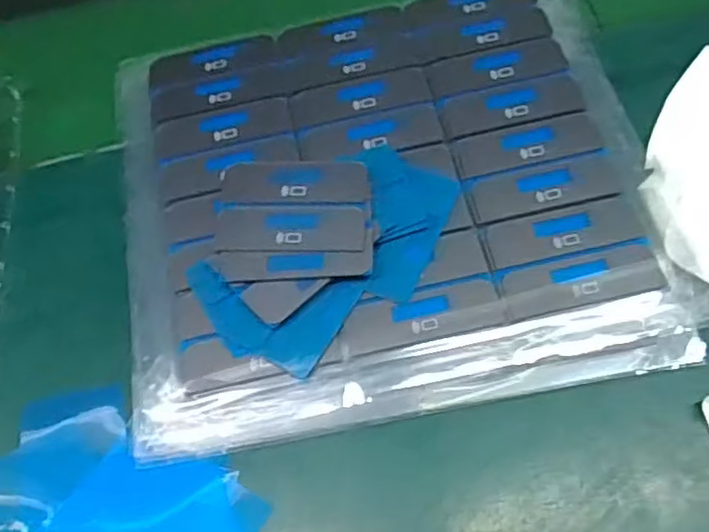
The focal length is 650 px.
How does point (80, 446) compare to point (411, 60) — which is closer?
point (80, 446)

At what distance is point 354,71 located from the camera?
36.8 cm

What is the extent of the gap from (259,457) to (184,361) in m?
0.056

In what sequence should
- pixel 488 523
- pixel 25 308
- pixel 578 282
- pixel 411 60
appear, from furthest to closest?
pixel 411 60 > pixel 25 308 > pixel 578 282 > pixel 488 523

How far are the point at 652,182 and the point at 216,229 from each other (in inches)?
8.73

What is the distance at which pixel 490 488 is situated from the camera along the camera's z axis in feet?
0.913

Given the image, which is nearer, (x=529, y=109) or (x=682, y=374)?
(x=682, y=374)

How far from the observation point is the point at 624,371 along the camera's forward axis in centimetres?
29.0

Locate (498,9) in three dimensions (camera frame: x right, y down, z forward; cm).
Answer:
(8.2, -14.5, 38.4)

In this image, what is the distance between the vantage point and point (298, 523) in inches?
10.76

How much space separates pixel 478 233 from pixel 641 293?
0.260 feet

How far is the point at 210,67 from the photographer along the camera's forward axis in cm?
38.1

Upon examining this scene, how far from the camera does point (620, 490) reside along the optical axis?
26.9 centimetres

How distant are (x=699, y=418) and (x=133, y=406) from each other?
10.07 inches

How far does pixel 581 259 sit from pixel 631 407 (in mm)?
71

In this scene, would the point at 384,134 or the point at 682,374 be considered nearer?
the point at 682,374

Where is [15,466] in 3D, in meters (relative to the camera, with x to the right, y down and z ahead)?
(-0.158, 0.094, 0.298)

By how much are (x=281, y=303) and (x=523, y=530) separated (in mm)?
146

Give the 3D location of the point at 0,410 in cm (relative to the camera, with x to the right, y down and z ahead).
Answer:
(-17.1, 7.0, 31.1)

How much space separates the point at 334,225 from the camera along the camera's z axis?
1.019 ft

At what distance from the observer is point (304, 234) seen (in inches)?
12.18

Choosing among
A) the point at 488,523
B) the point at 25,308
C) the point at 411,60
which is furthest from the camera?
the point at 411,60

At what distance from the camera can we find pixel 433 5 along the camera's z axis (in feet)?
1.292
